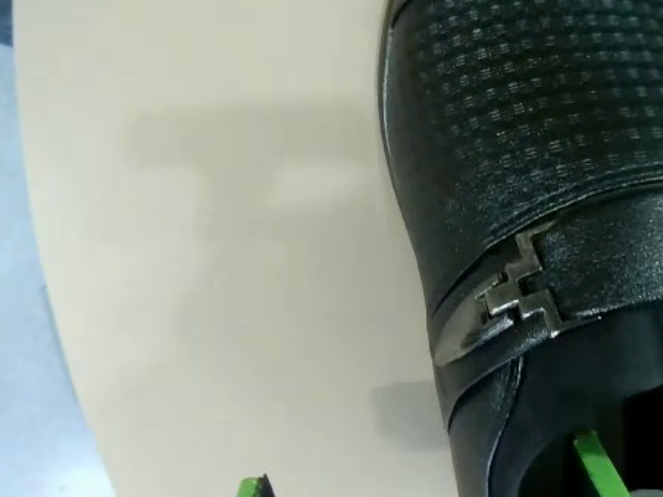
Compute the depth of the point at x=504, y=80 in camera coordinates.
The point at x=504, y=80 sits about 11.7 cm away.

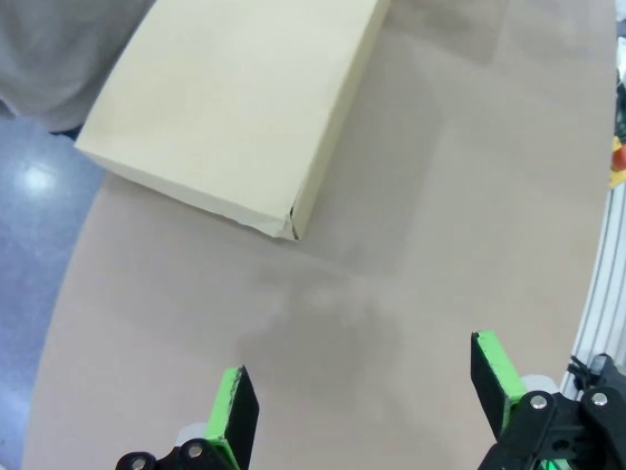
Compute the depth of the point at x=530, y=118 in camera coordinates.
The point at x=530, y=118 sits about 44.3 cm away.

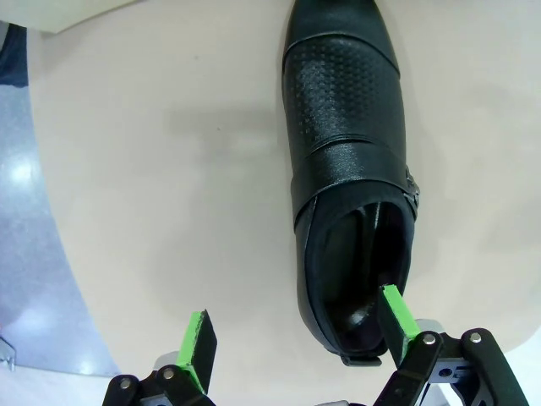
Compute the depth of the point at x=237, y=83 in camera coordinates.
The point at x=237, y=83 sits about 20.7 cm away.

